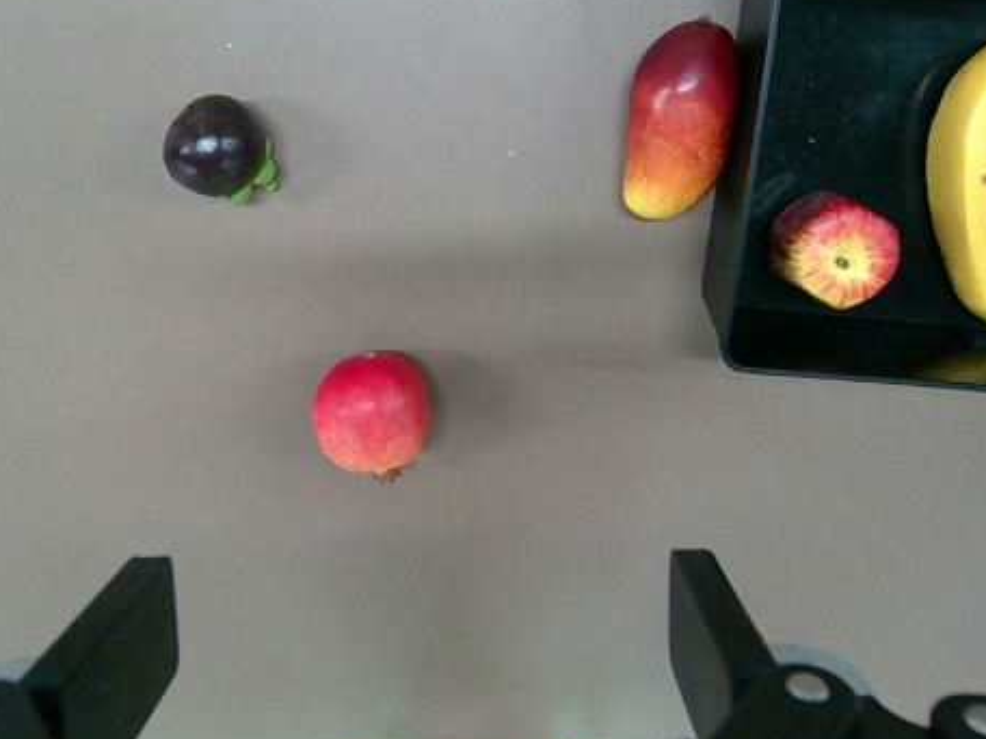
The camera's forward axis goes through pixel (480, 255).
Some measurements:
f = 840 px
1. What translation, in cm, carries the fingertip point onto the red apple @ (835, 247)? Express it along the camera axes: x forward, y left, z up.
(33.0, -22.1, 6.7)
